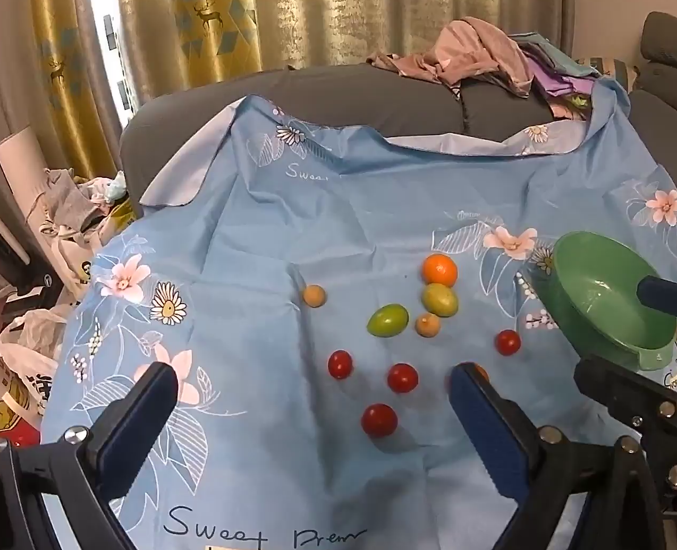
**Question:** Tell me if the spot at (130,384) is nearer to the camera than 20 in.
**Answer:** yes

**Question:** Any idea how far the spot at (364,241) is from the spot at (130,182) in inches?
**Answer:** 21 in

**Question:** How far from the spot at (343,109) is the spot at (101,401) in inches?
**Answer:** 25 in

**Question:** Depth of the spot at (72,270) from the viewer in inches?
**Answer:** 21 in

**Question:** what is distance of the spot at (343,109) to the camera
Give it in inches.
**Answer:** 23 in

